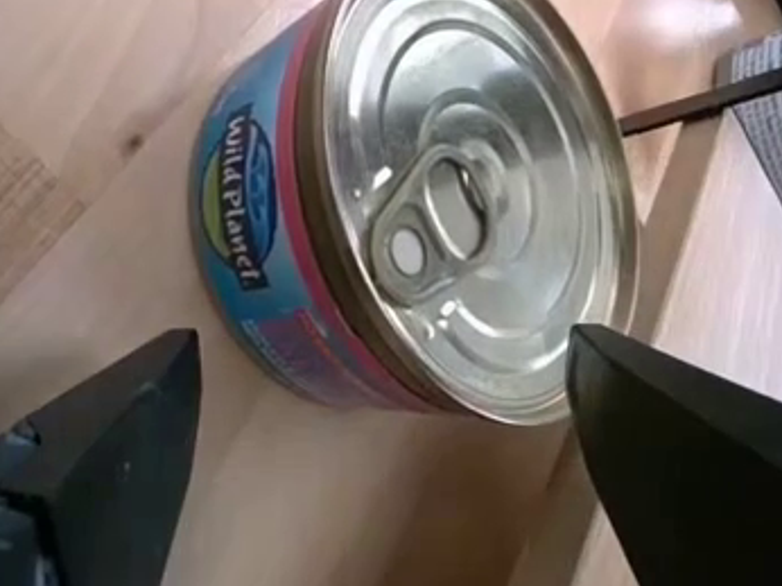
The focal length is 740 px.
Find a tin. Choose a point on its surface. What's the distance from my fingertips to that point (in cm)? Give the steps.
Where the fingertips would meet: pixel (376, 362), depth ≈ 10.9 cm
Tin: pixel (414, 227), depth ≈ 12.1 cm
Forward = object depth − fingertip depth = 12.1 − 10.9 = 1.2 cm
Right of the fingertips ≈ 0.7 cm
Down from the fingertips ≈ -2.0 cm
Straight-line distance = √(forward² + right² + down²) = √(1.2² + 0.7² + (-2.0)²) = 2.4 cm
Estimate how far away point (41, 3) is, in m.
0.13
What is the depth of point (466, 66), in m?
0.14
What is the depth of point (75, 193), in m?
0.12
